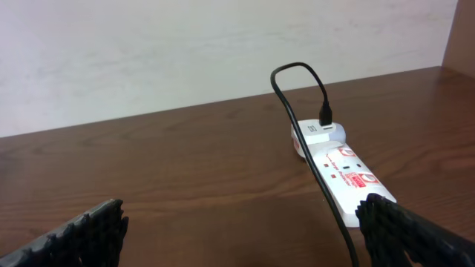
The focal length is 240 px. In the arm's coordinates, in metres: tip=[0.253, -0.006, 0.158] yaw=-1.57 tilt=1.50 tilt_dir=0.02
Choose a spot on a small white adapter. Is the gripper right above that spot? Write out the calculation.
Small white adapter: at (323, 133)
Going straight down, the gripper lands: below the picture
Offset right in the picture ≈ 0.104 m
Offset up in the picture ≈ 0.225 m
Picture right, in the arm's axes = (cos(yaw), sin(yaw)) = (cos(-1.57), sin(-1.57)) = (0.001, -1.000)
Picture up, in the arm's axes = (-sin(yaw), cos(yaw)) = (1.000, 0.001)
Move = offset right × picture right + offset up × picture up = 0.104 × (0.001, -1.000) + 0.225 × (1.000, 0.001) = (0.225, -0.104) m
Goal = tip + move = (0.253, -0.006) + (0.225, -0.104) = (0.478, -0.110) m
Distance to move = √(0.225² + (-0.104)²) = 0.248 m
Lined up (within 0.02 m)? 0.248 ≥ 0.02, so no
